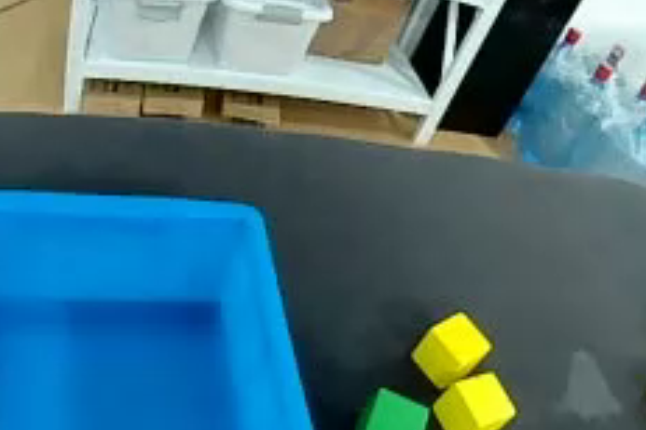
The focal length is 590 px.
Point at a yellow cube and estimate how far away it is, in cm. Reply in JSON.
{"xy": [474, 406], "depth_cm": 31.9}
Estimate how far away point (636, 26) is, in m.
2.420
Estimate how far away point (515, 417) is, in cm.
36.2
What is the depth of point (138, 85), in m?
1.482
